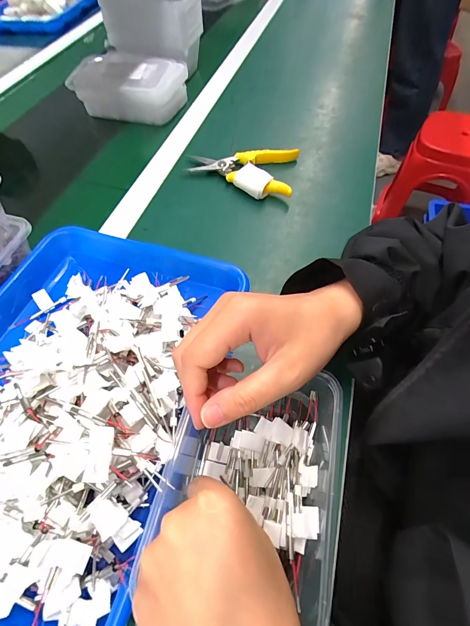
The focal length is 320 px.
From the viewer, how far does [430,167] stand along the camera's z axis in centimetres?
105.0

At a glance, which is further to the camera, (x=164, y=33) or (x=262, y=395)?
(x=164, y=33)

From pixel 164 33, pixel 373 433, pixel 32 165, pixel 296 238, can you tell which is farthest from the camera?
pixel 32 165

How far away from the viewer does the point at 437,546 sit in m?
0.194

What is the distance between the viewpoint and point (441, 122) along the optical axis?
1.040m

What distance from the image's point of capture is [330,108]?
576 mm

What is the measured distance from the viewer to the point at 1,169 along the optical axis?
1014 mm

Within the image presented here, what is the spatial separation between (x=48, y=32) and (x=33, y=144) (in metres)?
0.592

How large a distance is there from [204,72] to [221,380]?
110.1 centimetres

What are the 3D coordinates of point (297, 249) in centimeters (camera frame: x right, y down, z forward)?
(7.9, -7.9, 40.2)

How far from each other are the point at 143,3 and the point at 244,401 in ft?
2.339

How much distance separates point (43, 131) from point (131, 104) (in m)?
1.006

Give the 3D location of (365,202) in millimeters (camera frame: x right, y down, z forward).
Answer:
(182, -154, 450)

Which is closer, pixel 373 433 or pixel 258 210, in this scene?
pixel 373 433

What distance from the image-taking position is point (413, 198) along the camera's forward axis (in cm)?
141.0

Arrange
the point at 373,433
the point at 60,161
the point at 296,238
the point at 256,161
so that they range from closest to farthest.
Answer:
the point at 373,433, the point at 296,238, the point at 256,161, the point at 60,161

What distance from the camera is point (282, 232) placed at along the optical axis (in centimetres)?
41.4

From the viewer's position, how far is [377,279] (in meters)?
0.246

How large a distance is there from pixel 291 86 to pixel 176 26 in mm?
241

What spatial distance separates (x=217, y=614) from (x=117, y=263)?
0.335 m

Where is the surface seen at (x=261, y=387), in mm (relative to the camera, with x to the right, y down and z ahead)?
(15, 43, 183)

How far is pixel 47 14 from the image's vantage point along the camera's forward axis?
84.0cm
